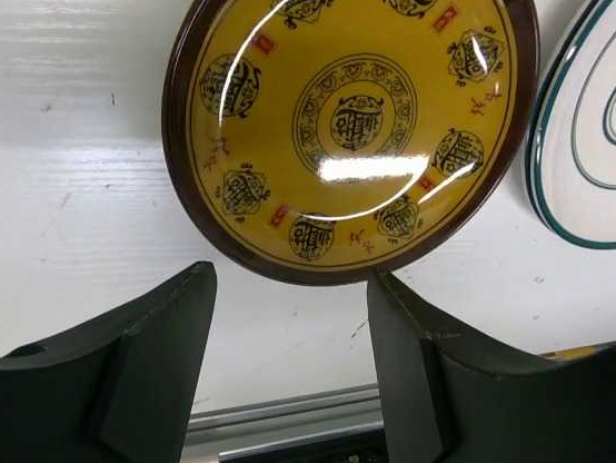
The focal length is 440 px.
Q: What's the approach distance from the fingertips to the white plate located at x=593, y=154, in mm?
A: Around 94 millimetres to go.
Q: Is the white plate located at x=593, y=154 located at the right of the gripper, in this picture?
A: yes
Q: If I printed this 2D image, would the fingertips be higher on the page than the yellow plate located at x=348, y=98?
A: No.
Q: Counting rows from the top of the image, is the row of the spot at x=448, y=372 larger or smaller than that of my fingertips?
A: The row number is larger for the spot at x=448, y=372.
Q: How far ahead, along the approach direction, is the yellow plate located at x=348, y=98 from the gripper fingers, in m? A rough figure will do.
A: Around 0.07 metres to go.
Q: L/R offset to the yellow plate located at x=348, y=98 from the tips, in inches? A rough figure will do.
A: 1 inch right.
